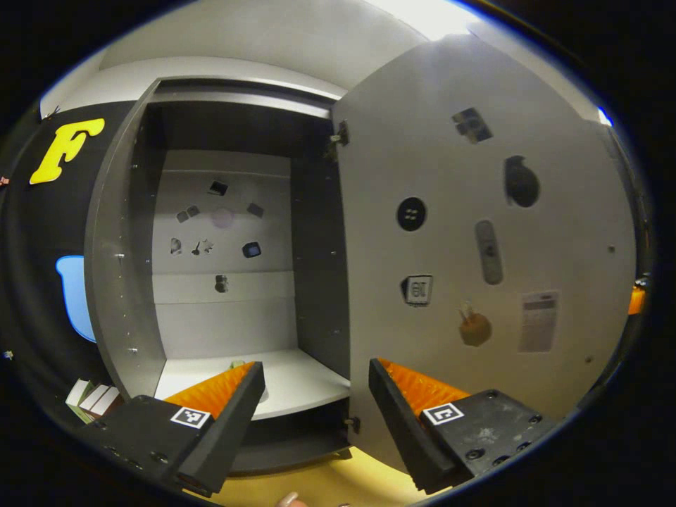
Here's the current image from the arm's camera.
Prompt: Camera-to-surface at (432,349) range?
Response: approx. 21.3 cm

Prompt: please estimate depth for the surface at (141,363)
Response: approx. 21.7 cm

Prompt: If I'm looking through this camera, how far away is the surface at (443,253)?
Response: approx. 21.2 cm

